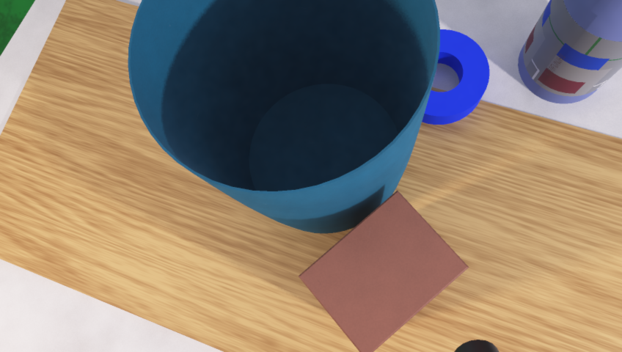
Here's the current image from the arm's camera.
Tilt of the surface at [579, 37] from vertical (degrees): 0
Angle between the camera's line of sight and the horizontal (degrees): 75
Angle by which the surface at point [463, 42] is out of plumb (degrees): 90
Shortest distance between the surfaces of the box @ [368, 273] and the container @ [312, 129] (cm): 0.7
